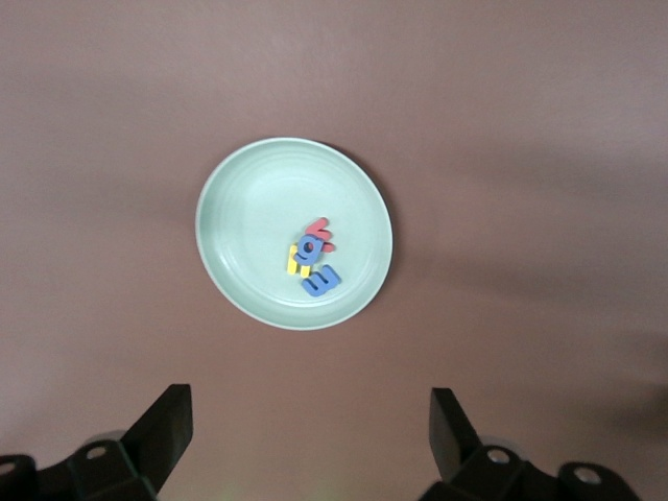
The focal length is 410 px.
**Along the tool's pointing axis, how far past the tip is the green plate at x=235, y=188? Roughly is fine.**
26 cm or so.

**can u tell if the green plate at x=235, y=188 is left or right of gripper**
Left, that's it.

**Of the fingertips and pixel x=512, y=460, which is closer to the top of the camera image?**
The fingertips are closer to the top edge than pixel x=512, y=460.

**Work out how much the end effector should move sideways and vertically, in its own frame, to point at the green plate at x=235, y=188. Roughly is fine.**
It's 9 cm left and 11 cm up.

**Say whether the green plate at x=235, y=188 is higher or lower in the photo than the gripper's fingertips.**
In the photo, the green plate at x=235, y=188 appears higher than the gripper's fingertips.

